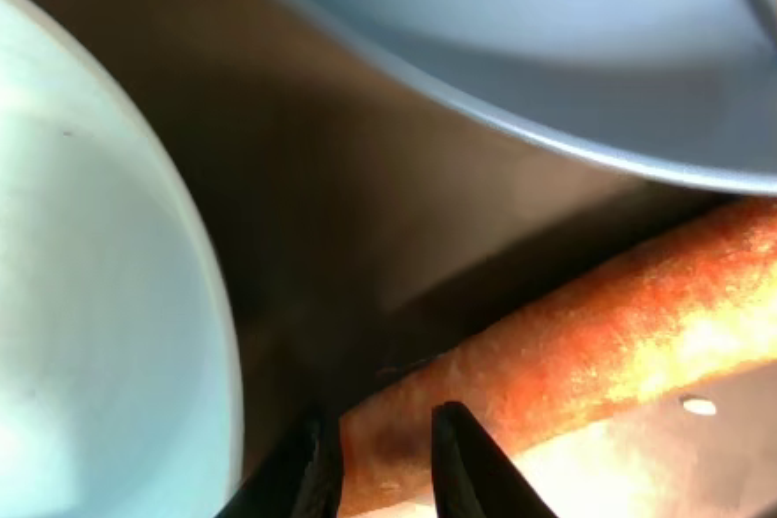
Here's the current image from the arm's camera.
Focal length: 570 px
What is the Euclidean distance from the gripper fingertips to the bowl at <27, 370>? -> 65 millimetres
